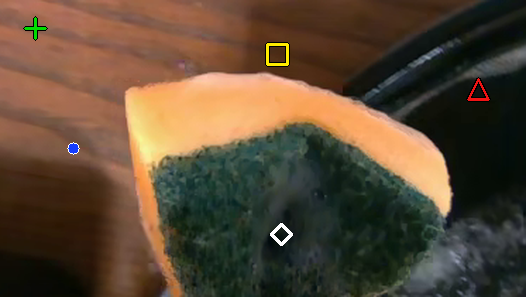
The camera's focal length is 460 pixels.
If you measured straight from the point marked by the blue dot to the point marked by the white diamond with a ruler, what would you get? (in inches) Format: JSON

{"result_in": 3.6}

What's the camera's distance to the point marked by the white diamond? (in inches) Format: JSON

{"result_in": 2.9}

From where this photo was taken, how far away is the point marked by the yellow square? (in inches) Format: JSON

{"result_in": 5.4}

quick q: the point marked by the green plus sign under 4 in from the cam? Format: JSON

{"result": false}

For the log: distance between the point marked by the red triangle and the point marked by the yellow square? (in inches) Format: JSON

{"result_in": 2.3}

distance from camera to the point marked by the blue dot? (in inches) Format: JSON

{"result_in": 5.6}

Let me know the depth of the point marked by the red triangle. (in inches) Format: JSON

{"result_in": 5.0}

